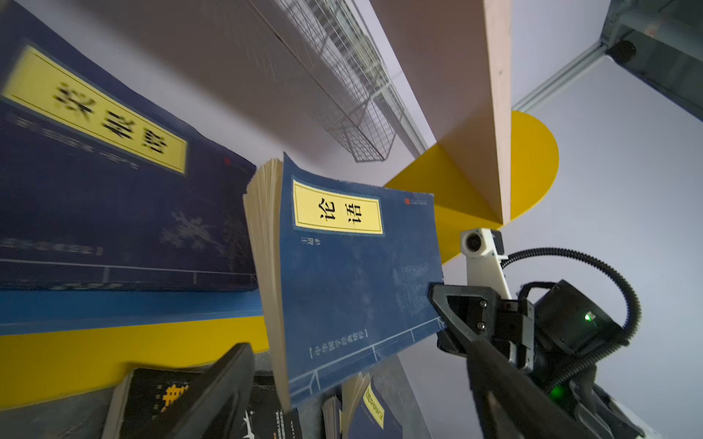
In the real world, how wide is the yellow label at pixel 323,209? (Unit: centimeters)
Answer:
3.0 centimeters
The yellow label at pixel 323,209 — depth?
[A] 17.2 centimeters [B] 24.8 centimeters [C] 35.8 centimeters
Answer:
[A]
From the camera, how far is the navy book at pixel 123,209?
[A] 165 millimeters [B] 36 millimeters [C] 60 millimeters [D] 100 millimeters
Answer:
[A]
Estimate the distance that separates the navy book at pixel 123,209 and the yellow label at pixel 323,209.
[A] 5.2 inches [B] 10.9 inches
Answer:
[A]
